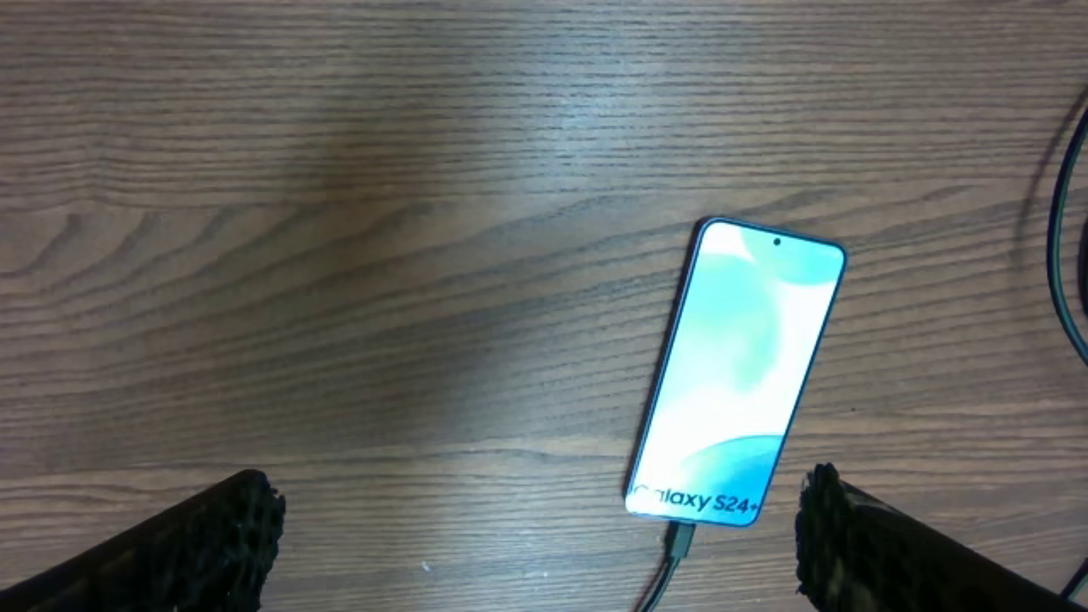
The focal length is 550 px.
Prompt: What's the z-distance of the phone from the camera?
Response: ~261 millimeters

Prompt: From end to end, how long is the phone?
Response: ~158 millimeters

